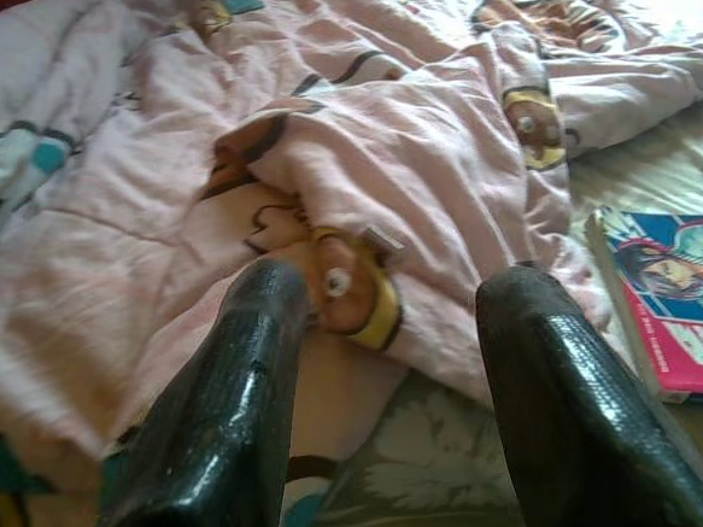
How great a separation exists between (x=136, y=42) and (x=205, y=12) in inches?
3.56

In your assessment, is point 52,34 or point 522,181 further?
point 52,34

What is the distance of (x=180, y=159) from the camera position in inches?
14.96

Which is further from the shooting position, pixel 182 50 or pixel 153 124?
pixel 182 50

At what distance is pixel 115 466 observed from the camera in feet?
0.738

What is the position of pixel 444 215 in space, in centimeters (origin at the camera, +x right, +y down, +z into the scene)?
(5.4, -2.8, 28.5)

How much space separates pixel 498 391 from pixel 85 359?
253 mm

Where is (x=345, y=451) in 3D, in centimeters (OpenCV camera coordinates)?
(-0.3, 10.0, 25.9)

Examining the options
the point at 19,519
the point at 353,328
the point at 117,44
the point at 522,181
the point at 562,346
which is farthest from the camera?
the point at 117,44

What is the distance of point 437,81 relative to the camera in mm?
396

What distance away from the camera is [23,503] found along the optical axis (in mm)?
271

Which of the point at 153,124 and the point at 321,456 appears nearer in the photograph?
the point at 321,456

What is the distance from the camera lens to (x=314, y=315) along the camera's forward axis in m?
0.246

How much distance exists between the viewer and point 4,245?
31.0cm

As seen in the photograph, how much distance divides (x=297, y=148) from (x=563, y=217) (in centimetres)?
19.6

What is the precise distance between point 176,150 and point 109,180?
6.0 centimetres

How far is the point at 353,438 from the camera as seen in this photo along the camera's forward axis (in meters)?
0.262

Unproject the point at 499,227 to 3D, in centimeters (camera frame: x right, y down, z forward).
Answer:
(9.5, -2.3, 31.2)

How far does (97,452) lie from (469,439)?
0.203 m

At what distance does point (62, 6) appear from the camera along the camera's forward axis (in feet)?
1.651

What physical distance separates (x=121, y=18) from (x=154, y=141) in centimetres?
24.7

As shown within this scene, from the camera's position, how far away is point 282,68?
500 millimetres

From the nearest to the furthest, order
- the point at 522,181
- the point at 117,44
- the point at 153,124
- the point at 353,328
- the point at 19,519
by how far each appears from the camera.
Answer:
1. the point at 353,328
2. the point at 19,519
3. the point at 522,181
4. the point at 153,124
5. the point at 117,44
